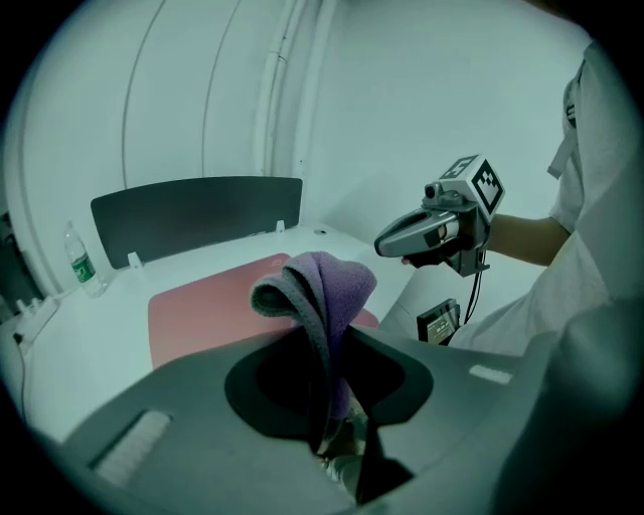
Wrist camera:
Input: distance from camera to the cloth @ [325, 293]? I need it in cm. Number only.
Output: 9.6
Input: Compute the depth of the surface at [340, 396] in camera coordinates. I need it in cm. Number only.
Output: 8.8
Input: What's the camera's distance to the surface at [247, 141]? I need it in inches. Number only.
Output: 20.4
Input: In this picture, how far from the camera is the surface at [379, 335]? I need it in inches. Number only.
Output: 3.0
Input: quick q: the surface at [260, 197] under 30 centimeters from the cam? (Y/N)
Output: N.
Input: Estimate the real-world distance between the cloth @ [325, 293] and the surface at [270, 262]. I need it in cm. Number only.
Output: 42.6
